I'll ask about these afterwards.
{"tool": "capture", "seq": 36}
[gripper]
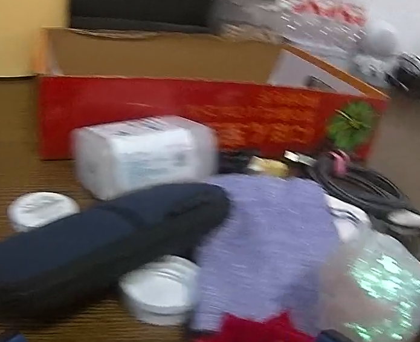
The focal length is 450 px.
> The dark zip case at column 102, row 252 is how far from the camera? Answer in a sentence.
The dark zip case at column 102, row 252 has a depth from the camera of 7.6 inches.
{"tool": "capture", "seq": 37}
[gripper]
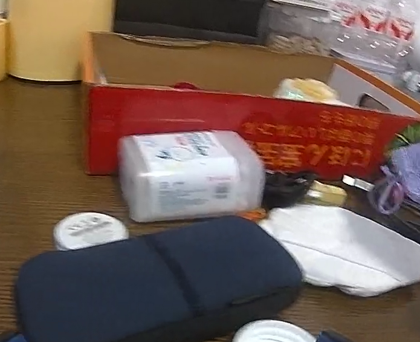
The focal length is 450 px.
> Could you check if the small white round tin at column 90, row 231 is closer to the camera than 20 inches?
Yes
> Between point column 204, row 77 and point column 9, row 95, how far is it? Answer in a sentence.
The straight-line distance between point column 9, row 95 and point column 204, row 77 is 9.3 inches.
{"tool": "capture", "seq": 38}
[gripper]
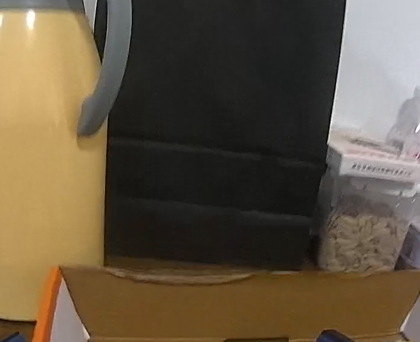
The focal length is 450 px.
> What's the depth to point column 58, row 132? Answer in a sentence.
The estimated depth of point column 58, row 132 from the camera is 12.5 inches.
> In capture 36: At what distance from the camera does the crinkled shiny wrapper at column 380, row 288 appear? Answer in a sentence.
From the look of it, the crinkled shiny wrapper at column 380, row 288 is 7.1 inches from the camera.
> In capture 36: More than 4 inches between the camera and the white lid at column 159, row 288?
Yes
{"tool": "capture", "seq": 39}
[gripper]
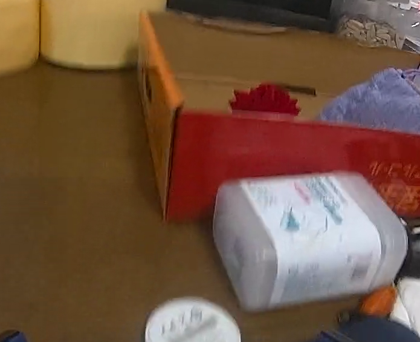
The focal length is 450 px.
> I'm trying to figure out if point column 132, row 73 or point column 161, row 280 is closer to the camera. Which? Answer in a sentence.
Between point column 132, row 73 and point column 161, row 280, the one closer to the camera is point column 161, row 280.
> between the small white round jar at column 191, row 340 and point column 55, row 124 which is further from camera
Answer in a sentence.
From the camera's viewpoint, the farther of the small white round jar at column 191, row 340 and point column 55, row 124 is point column 55, row 124.
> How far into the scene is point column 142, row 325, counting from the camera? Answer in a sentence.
Along the camera's viewing axis, point column 142, row 325 is 7.6 inches out.
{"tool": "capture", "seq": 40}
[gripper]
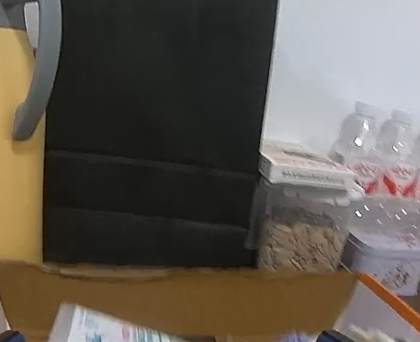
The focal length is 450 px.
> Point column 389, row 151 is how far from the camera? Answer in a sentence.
From the look of it, point column 389, row 151 is 24.2 inches from the camera.
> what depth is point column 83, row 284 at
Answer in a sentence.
The estimated depth of point column 83, row 284 from the camera is 13.1 inches.
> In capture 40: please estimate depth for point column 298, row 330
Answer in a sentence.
Along the camera's viewing axis, point column 298, row 330 is 15.6 inches out.
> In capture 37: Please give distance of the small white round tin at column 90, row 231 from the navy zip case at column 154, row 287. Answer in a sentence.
The vector from the small white round tin at column 90, row 231 to the navy zip case at column 154, row 287 has a length of 3.1 inches.
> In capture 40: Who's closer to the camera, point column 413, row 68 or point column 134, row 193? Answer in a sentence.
Between point column 413, row 68 and point column 134, row 193, the one that comes first in depth is point column 134, row 193.
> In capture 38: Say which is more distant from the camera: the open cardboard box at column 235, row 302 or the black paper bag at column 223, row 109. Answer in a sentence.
Looking at the open cardboard box at column 235, row 302 and the black paper bag at column 223, row 109, the one further back is the black paper bag.
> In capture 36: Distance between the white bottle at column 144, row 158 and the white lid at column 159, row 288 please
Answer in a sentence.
Between the white bottle at column 144, row 158 and the white lid at column 159, row 288, the distance is 4.1 inches.
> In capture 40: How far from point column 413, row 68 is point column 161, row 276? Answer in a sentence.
Measured in 3D, the distance from point column 161, row 276 to point column 413, row 68 is 19.7 inches.
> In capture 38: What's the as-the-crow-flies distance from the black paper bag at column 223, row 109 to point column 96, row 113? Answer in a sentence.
A string stretched from the black paper bag at column 223, row 109 to point column 96, row 113 would measure 7.0 inches.
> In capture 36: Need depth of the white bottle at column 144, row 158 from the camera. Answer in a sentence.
The camera is separated from the white bottle at column 144, row 158 by 11.5 inches.
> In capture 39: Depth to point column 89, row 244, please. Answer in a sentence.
The distance between the camera and point column 89, row 244 comes out to 9.1 inches.
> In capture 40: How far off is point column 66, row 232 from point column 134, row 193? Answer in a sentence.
The actual distance between point column 134, row 193 and point column 66, row 232 is close to 3.6 inches.
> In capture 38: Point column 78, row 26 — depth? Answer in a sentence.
Looking through the camera, point column 78, row 26 is about 12.8 inches away.
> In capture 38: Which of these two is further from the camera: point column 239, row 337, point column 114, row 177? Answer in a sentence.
Between point column 239, row 337 and point column 114, row 177, the greater distance from the camera belongs to point column 114, row 177.
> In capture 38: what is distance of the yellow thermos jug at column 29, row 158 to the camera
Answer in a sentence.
The depth of the yellow thermos jug at column 29, row 158 is 12.3 inches.
